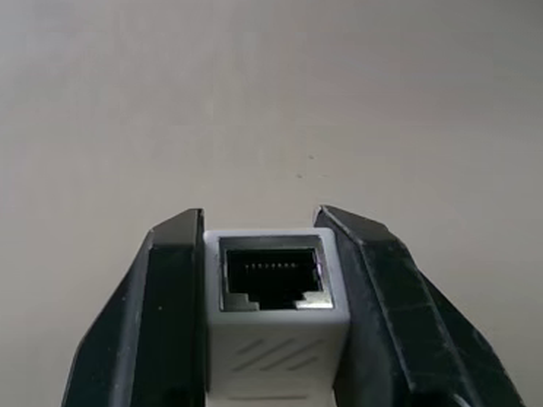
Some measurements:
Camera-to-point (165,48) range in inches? 6.8 in
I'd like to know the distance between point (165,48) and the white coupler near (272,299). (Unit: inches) 4.5 in
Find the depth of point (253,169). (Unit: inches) 5.8 in
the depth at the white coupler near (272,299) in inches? 3.2 in
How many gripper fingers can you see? I can see two gripper fingers.
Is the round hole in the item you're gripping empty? The hole is squarish, not round, and it's empty.
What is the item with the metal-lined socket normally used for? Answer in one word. Networking
